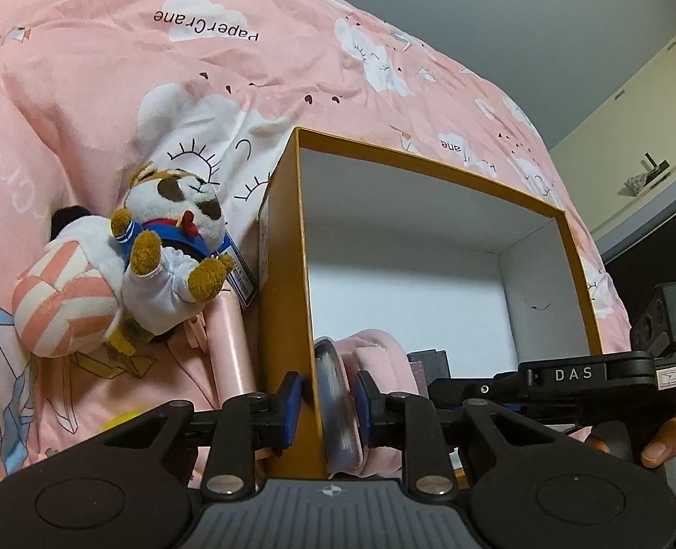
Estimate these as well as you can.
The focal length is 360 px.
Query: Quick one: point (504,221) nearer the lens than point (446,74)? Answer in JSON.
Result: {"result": true}
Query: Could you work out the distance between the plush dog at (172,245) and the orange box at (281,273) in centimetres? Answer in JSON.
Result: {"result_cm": 6.9}
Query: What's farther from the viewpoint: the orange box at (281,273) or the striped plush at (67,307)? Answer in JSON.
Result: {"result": "orange box"}
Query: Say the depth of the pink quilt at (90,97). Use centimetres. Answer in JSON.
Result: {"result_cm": 19.7}
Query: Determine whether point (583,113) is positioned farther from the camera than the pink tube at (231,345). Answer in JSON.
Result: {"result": true}
